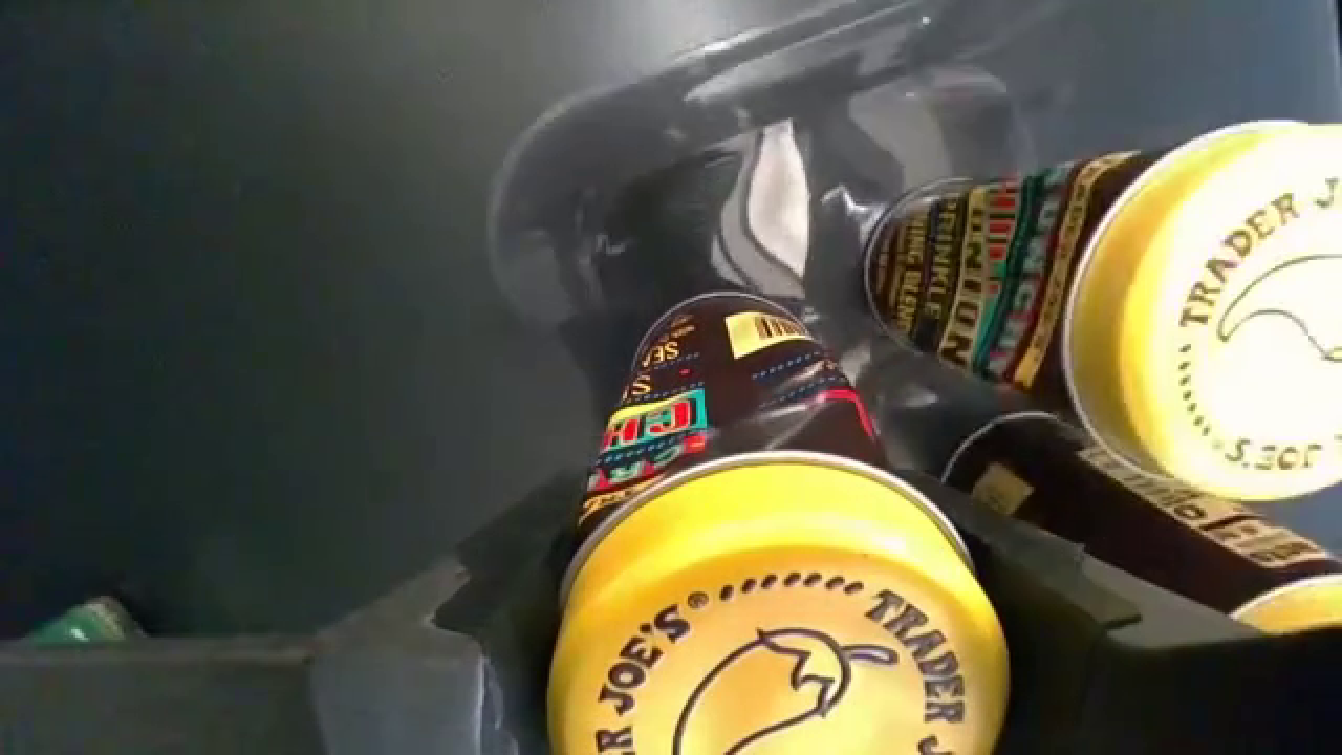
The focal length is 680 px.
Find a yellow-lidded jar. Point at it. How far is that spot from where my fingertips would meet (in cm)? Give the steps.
Where the fingertips would meet: at (744, 497), depth ~ 10.9 cm
Yellow-lidded jar: at (1204, 311), depth ~ 8.1 cm
Forward = object depth - fingertip depth = 8.1 - 10.9 = -2.8 cm
Right of the fingertips ~ 5.3 cm
Down from the fingertips ~ -2.7 cm
Total distance = sqrt(forward**2 + right**2 + down**2) = sqrt((-2.8)**2 + 5.3**2 + (-2.7)**2) = 6.6 cm
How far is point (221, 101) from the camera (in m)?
0.186
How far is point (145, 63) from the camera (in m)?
0.184
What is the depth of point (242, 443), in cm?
20.4
